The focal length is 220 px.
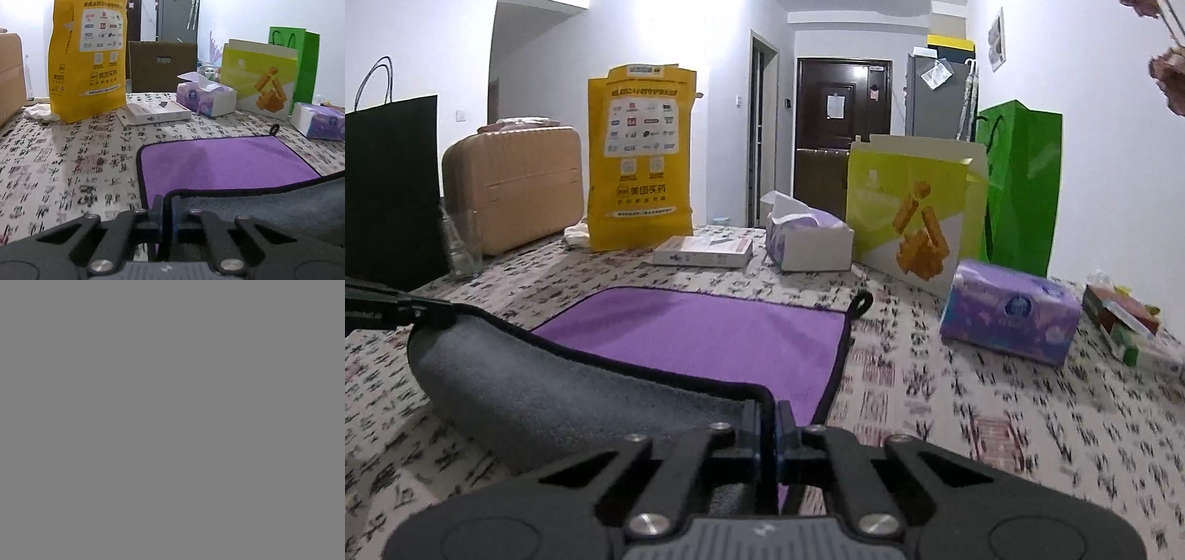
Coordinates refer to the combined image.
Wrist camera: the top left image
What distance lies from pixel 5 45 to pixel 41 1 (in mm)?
2393

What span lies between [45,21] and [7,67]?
241.8 cm

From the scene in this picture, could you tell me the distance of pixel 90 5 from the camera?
0.38m

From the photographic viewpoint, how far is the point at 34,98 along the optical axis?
0.60 meters

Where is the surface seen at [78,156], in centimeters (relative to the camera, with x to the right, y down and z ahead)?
(-15.2, 2.6, 34.1)

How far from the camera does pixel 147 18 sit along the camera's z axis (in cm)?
418.6

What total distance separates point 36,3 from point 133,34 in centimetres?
263.3

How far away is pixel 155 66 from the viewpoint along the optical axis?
1224 mm

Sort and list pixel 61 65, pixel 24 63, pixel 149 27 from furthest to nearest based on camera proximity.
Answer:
pixel 149 27, pixel 24 63, pixel 61 65

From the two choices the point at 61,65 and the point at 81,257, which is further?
the point at 61,65

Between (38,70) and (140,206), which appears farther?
(38,70)

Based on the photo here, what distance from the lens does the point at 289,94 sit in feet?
1.72

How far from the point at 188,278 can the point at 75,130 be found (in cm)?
44.0

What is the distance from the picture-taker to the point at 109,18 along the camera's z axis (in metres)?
0.41

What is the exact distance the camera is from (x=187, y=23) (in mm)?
2860

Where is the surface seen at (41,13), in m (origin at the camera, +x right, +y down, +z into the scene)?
(-1.549, -1.535, 2.018)

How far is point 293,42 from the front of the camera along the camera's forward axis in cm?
54.9
